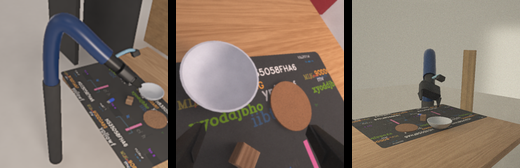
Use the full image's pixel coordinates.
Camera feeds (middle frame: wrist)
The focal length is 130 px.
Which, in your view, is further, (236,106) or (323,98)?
(323,98)

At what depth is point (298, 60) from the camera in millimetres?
344

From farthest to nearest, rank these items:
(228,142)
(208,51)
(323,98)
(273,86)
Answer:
(323,98)
(273,86)
(208,51)
(228,142)

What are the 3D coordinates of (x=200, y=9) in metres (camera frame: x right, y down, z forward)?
(-0.122, -0.153, 0.259)

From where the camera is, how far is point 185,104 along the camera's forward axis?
0.593 ft

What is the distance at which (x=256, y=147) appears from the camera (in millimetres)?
207

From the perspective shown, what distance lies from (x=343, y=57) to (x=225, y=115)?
449 mm

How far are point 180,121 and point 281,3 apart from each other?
1.402ft

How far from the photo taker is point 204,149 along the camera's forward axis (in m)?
0.172

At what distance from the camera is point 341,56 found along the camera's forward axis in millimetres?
464

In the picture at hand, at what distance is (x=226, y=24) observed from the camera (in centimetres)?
27.7

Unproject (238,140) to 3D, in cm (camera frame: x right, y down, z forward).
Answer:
(-3.3, 8.6, 19.8)

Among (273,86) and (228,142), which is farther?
(273,86)

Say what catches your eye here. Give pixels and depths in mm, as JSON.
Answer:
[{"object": "cube", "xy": [244, 156], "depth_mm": 167}, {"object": "bowl", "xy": [219, 76], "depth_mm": 218}, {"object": "coaster", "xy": [290, 106], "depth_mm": 268}]

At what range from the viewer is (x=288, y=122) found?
0.250 m

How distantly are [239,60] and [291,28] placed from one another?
0.235 metres

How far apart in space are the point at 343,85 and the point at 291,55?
189mm

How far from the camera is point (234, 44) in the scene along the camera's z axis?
266mm
